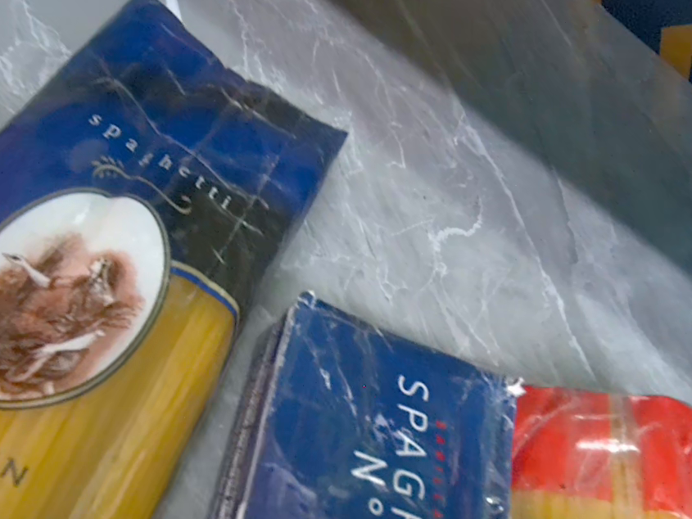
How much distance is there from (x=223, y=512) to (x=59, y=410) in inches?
1.56

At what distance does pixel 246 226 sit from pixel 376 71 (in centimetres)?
13.5

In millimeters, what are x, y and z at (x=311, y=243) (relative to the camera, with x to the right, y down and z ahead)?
(-13, -4, 194)

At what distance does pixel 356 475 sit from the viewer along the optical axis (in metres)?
0.118

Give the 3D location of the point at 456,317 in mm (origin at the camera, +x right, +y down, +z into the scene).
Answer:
(40, 21, 208)

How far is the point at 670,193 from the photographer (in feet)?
1.072

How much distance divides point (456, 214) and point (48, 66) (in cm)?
15.8

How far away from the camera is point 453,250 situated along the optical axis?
225mm

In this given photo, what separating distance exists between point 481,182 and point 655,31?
263 millimetres

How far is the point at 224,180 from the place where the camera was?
5.98 inches

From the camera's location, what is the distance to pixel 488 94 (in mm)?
291

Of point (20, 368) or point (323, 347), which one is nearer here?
point (20, 368)

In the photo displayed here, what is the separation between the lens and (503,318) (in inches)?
8.63

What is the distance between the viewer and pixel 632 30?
43.4 centimetres

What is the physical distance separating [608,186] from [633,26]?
19.0 centimetres

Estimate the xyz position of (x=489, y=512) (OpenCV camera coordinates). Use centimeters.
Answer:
(3.5, 5.9, 13.3)

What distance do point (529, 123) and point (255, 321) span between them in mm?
192

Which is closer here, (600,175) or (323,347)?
(323,347)

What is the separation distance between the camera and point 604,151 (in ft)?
1.038

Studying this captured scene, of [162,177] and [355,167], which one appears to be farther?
[355,167]

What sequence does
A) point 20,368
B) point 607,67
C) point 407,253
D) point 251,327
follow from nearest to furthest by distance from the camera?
point 20,368, point 251,327, point 407,253, point 607,67

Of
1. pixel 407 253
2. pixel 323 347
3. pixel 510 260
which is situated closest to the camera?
pixel 323 347

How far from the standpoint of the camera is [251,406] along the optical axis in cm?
12.8
